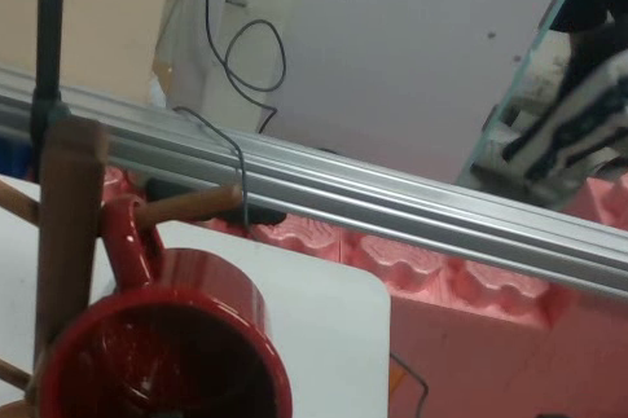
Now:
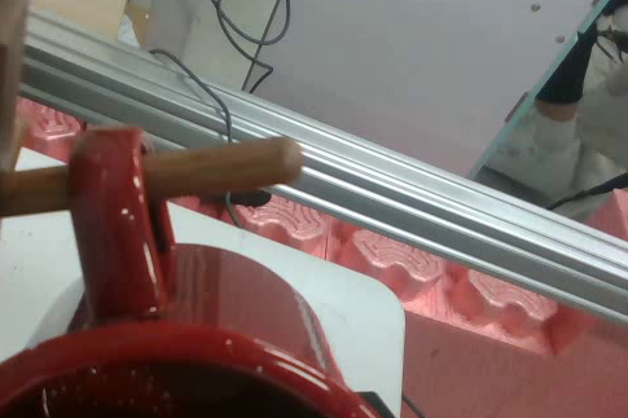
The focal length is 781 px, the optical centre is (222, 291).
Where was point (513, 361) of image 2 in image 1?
[515, 337]
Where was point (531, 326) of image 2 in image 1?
[526, 304]
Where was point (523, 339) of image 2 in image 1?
[521, 316]
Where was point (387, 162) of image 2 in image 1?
[376, 177]
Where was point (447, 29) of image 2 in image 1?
[419, 60]
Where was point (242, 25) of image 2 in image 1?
[247, 78]
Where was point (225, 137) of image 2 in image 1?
[240, 170]
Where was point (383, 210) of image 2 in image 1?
[377, 216]
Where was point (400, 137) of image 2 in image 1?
[393, 153]
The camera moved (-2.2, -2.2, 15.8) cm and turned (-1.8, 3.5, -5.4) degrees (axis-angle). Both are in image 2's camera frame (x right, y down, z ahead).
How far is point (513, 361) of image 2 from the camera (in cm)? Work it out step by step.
In image 1: (515, 337)
Lens distortion: small
Without the rotation = (515, 337) rotated by (1.8, -3.5, 5.4) degrees = (457, 336)
Disparity in x = 457 - 513 = -56 px
Pixels from centre = 457 - 222 = 235 px
Depth = (focal length · move right - pixels from centre · move ahead) / disparity = (781 · (-2.2) - 235 · 15.8) / (-56) = (-1718.2 - 3713) / (-56) = -5431.2 / (-56) = 97.0 cm
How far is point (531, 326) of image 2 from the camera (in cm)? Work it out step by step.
In image 1: (526, 304)
Lens distortion: small
Without the rotation = (526, 304) rotated by (1.8, -3.5, 5.4) degrees = (471, 305)
Disparity in x = 471 - 531 = -60 px
Pixels from centre = 471 - 222 = 249 px
Depth = (focal length · move right - pixels from centre · move ahead) / disparity = (781 · (-2.2) - 249 · 15.8) / (-60) = (-1718.2 - 3934.2) / (-60) = -5652.4 / (-60) = 94.2 cm
